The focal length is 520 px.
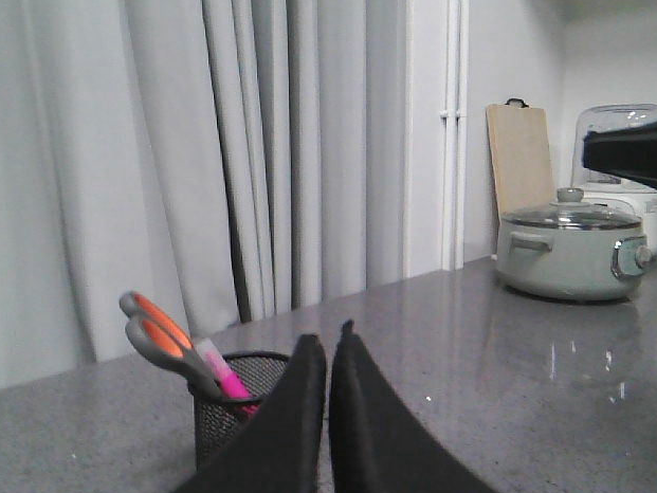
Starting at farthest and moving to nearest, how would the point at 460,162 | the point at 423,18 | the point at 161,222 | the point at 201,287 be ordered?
the point at 460,162, the point at 423,18, the point at 201,287, the point at 161,222

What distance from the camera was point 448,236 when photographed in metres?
1.148

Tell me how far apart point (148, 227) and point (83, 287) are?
10.6cm

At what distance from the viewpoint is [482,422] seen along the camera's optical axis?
0.527m

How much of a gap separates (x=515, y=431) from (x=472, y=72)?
33.66 inches

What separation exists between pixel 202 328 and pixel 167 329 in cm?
41.4

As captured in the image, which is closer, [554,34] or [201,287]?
[201,287]

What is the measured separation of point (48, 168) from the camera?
0.618m

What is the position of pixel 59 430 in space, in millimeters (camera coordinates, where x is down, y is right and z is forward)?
(178, -262, 522)

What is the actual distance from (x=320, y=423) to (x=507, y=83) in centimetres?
132.1

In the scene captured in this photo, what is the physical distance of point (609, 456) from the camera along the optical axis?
18.54 inches

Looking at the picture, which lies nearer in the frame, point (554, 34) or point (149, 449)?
point (149, 449)

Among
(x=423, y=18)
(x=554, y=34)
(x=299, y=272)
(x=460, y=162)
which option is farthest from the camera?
(x=554, y=34)

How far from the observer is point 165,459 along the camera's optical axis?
472mm

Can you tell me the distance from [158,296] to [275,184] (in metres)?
0.259

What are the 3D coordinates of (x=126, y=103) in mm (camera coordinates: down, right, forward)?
(-175, -246, 633)

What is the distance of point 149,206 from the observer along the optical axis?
2.207 ft

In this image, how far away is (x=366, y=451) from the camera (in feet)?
0.237

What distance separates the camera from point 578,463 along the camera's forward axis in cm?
46.1

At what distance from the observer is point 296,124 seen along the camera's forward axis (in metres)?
0.858

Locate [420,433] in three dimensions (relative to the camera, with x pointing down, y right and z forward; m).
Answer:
(0.027, 0.013, 0.078)

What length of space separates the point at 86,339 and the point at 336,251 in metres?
0.448

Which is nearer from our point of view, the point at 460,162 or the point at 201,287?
the point at 201,287
